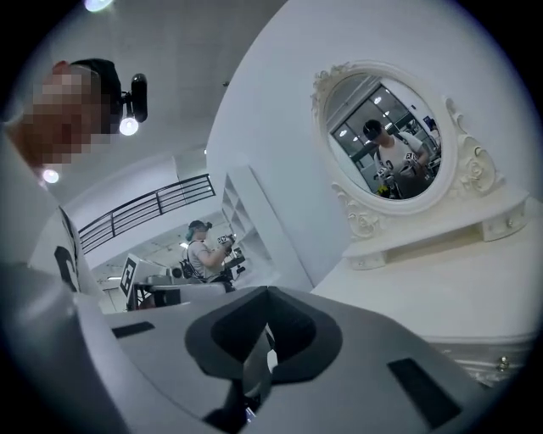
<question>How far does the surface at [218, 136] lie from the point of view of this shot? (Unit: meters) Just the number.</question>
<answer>1.8</answer>
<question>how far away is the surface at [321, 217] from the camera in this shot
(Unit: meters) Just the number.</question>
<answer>0.8</answer>
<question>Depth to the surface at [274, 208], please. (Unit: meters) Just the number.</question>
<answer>1.2</answer>
